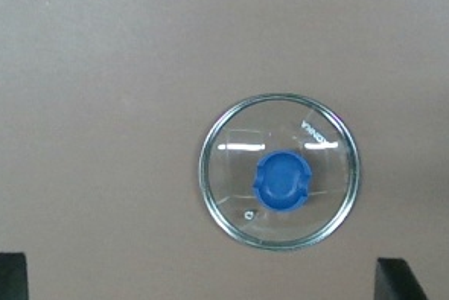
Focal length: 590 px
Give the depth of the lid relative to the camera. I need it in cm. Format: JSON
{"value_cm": 59.7}
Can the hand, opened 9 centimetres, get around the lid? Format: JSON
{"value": false}
